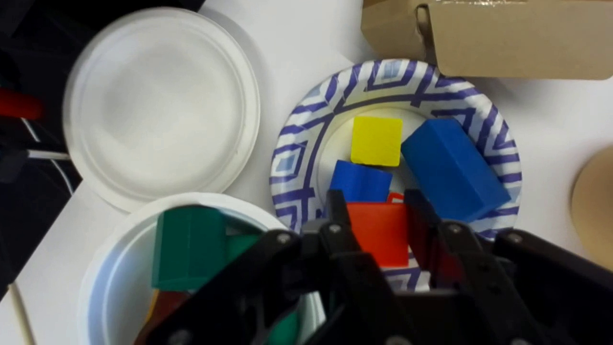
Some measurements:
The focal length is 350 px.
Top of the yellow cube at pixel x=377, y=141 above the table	3 centimeters
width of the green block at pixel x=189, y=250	4 centimeters
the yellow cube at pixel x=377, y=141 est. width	3 centimeters
